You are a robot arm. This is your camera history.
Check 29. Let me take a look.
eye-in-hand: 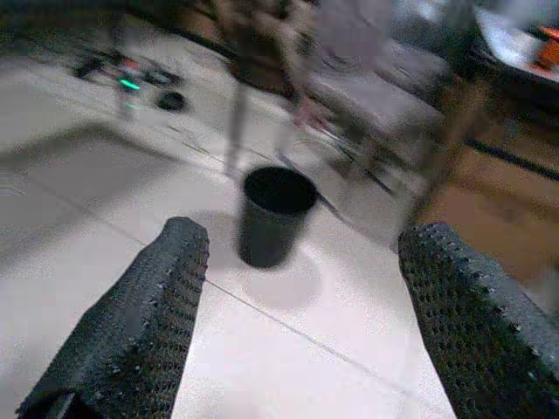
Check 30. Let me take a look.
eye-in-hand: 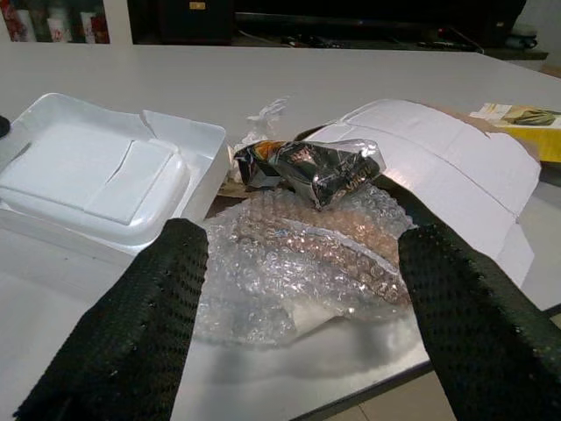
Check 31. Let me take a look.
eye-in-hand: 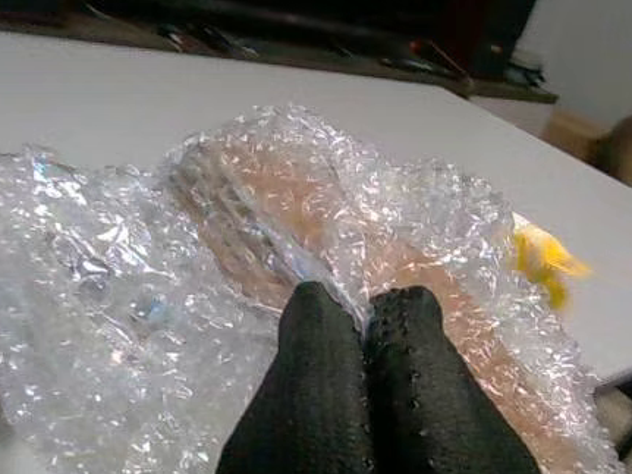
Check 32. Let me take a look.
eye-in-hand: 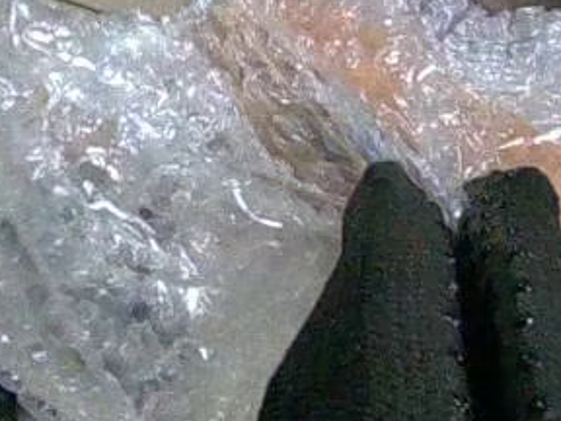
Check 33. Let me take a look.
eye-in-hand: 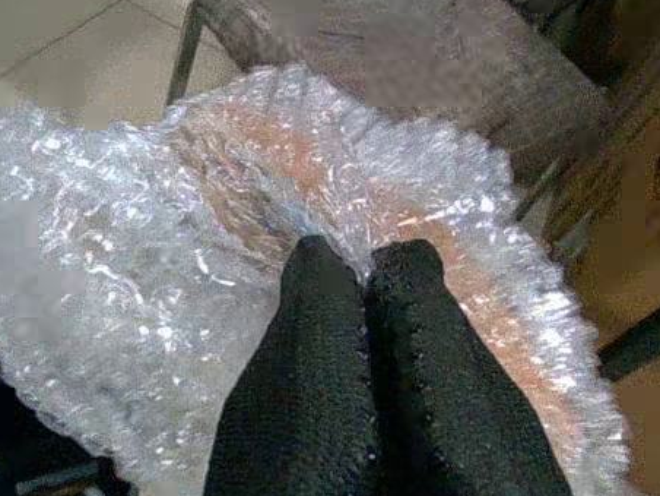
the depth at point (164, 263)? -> 11.5cm.
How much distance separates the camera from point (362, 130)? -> 13.1cm.
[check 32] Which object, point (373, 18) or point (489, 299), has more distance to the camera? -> Point (373, 18).
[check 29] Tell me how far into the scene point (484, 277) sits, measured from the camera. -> 6.9cm.
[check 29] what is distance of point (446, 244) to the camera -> 8.1cm.
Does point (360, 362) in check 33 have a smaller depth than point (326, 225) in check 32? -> Yes.
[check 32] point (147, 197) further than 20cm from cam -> No.
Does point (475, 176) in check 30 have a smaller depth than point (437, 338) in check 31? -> No.
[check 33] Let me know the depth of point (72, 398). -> 11.4cm.
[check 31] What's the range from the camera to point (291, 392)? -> 6.6cm.
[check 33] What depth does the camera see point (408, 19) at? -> 70.1cm.
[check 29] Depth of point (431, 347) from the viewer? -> 8.6cm.
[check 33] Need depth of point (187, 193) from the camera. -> 11.8cm.
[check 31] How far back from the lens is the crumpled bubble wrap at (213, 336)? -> 11.6cm.
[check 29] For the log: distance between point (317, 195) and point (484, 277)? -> 96.5cm.
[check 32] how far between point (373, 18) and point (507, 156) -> 3.1cm.
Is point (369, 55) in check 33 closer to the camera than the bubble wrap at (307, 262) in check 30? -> No.
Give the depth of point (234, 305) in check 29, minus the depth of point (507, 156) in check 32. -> 89.0cm.
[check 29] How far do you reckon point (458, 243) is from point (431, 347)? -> 2.7cm.
